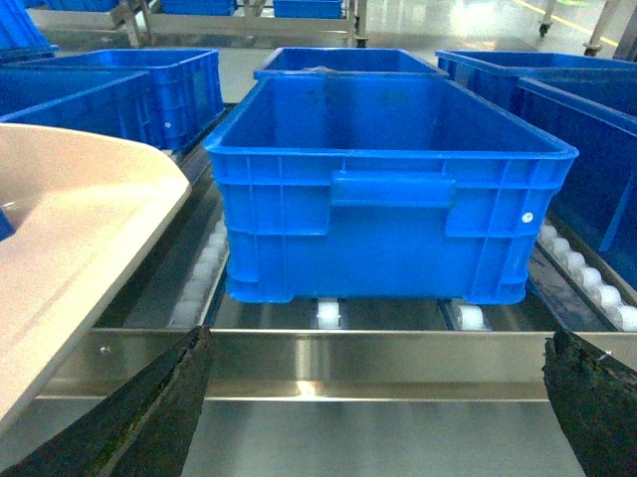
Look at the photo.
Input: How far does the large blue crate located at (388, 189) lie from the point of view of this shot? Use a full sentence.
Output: From the look of it, the large blue crate located at (388, 189) is 336 mm from the camera.
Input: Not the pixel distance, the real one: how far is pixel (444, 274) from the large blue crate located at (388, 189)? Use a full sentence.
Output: The vector from pixel (444, 274) to the large blue crate located at (388, 189) has a length of 123 mm.
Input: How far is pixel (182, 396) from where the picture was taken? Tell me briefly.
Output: Pixel (182, 396) lies at roughly 83 mm from the camera.
